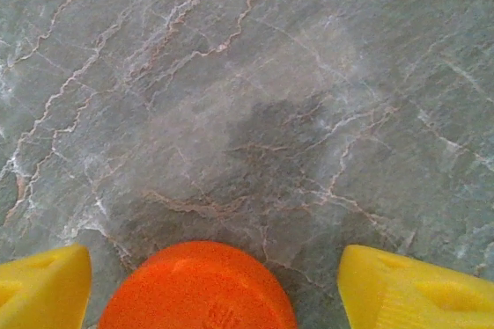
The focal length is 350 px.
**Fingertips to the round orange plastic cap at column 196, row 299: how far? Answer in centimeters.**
Roughly 1.4 centimeters

